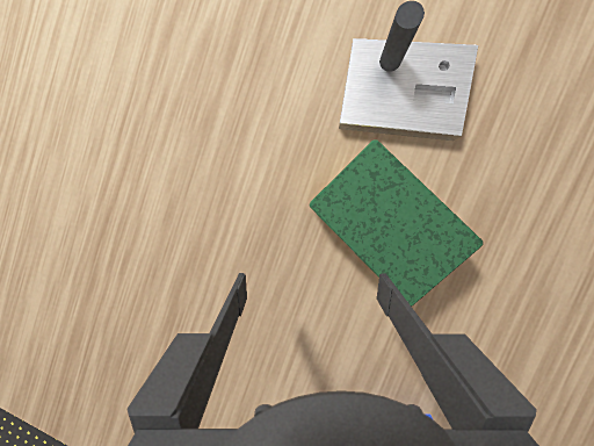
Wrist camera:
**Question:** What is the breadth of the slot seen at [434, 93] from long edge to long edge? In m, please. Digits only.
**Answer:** 0.012

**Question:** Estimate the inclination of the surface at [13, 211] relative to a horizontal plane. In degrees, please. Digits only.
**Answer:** 0

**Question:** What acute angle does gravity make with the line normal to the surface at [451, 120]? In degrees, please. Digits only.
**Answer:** 0

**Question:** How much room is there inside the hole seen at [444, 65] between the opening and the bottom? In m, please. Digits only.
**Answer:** 0.004

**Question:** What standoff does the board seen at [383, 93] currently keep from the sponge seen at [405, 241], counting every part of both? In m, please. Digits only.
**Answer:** 0.017

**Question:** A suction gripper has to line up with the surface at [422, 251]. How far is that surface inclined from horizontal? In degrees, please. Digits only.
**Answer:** 0

